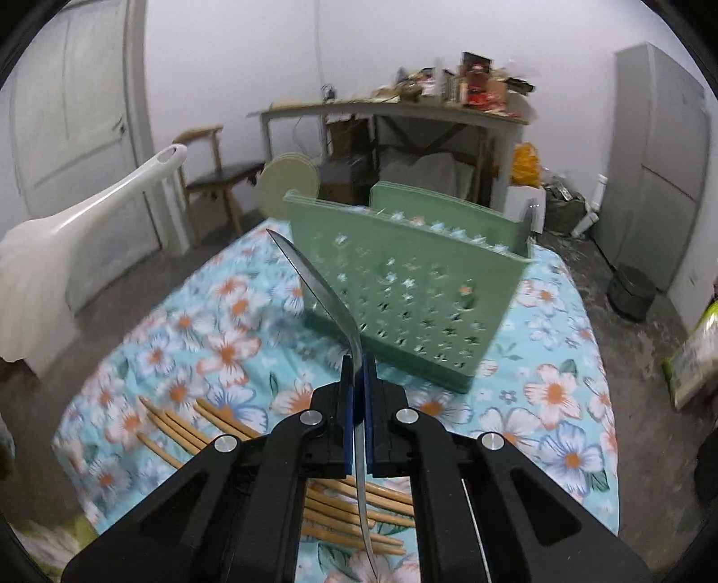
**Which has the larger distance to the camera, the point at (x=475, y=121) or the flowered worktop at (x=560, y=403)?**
The point at (x=475, y=121), it's more distant.

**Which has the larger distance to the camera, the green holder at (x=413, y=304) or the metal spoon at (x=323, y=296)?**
The green holder, it's more distant.

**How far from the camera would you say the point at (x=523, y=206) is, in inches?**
Maybe 57.2 in.

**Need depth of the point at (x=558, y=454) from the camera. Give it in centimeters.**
15.6 cm, roughly.

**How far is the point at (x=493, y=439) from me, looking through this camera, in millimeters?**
62 mm from the camera.

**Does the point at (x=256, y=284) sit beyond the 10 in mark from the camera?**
yes

